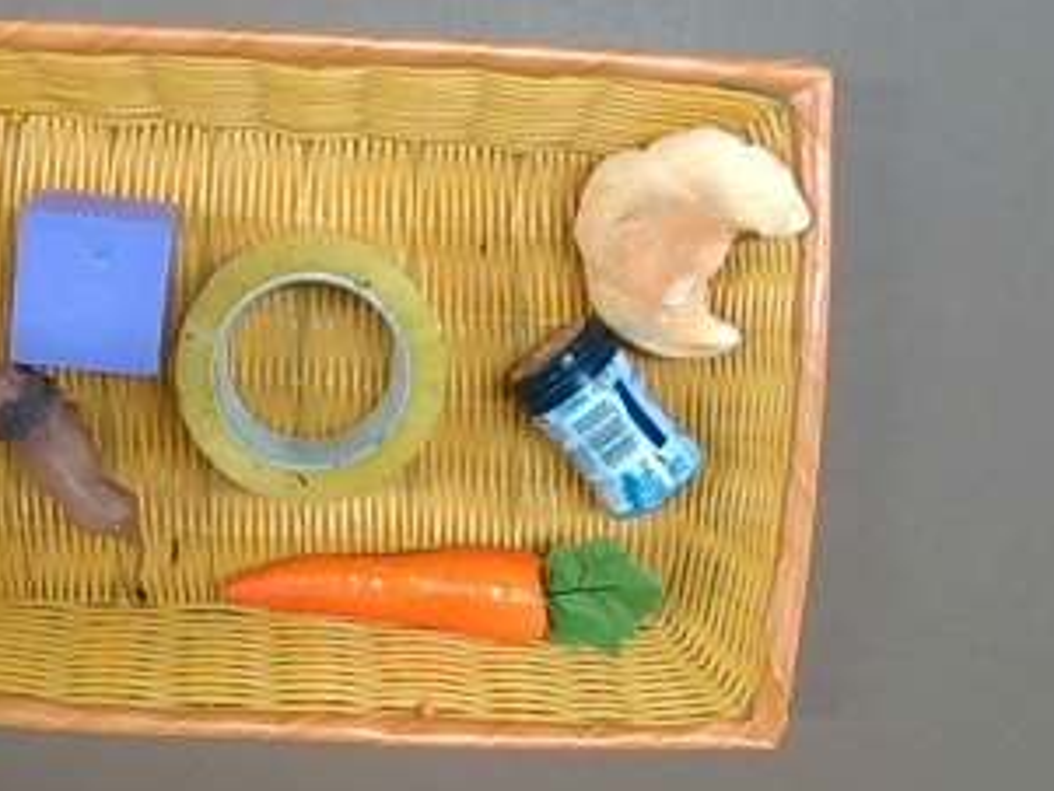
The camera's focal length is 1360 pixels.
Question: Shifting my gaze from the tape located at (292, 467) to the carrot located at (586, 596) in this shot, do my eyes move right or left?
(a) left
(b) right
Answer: b

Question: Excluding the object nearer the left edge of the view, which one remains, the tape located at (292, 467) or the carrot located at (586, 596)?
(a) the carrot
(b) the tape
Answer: a

